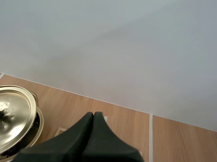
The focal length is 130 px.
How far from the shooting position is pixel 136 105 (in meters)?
0.484

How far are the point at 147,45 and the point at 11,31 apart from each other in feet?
1.230

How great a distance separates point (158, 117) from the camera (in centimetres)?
49.9

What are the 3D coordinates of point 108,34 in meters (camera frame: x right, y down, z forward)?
(-0.002, -0.114, 0.309)

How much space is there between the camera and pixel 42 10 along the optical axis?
302 millimetres

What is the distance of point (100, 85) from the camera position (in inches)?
17.70

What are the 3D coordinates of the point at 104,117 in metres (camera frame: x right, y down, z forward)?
(-0.016, 0.125, 0.467)

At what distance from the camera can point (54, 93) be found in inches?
19.94

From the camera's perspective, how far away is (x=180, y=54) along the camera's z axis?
302 mm

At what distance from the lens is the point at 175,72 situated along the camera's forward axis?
1.126 ft

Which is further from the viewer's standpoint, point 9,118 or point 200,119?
point 200,119

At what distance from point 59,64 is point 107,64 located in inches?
6.38

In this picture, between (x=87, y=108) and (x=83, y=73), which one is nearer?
(x=83, y=73)

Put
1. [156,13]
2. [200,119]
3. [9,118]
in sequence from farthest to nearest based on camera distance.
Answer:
[200,119]
[9,118]
[156,13]

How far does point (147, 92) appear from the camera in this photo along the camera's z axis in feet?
1.386

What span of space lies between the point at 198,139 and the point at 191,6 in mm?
442

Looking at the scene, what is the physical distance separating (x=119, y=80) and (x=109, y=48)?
0.114 m
